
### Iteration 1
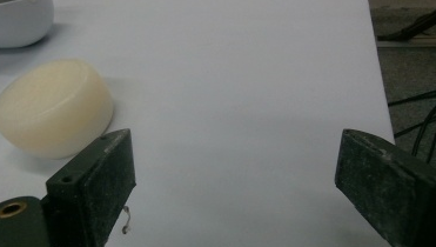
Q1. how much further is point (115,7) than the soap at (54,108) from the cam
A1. by 16.0cm


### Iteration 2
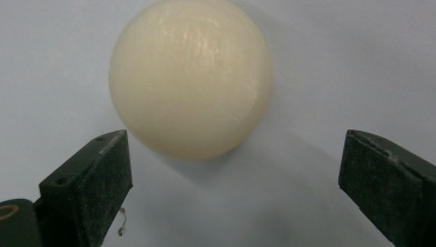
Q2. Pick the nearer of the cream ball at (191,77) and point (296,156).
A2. The cream ball at (191,77) is closer to the camera.

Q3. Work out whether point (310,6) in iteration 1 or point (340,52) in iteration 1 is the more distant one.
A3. Looks like point (310,6) in iteration 1.

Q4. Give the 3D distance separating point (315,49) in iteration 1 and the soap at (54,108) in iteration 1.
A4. About 16.7cm.

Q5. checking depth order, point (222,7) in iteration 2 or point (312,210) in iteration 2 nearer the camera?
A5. Point (222,7) in iteration 2, by the look of it.

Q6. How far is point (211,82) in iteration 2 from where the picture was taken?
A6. The depth is 9.1cm.

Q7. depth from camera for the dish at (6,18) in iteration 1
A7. That's 23.5cm.

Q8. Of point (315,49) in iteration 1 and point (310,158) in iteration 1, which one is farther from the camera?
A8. Point (315,49) in iteration 1 is the farther one.

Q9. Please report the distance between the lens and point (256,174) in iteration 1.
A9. 12.5cm, roughly.

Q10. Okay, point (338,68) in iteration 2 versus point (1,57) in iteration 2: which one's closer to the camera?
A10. Pretty sure it's point (338,68) in iteration 2.

